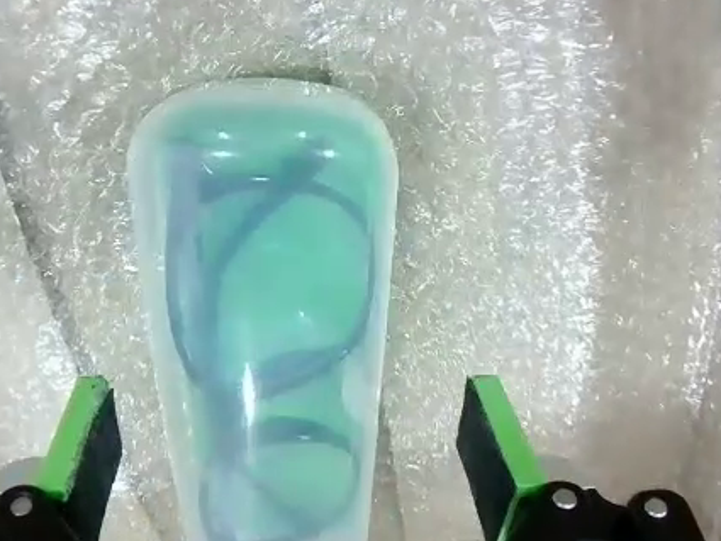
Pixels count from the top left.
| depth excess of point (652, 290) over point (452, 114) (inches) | 1.2 |
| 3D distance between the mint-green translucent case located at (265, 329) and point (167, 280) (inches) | 1.1 |
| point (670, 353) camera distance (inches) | 7.6 |
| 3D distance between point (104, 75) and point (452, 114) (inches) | 3.5 |
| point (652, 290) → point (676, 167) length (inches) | 1.6 |
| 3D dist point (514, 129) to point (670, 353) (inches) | 4.0 |
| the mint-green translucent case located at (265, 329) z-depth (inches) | 6.0 |
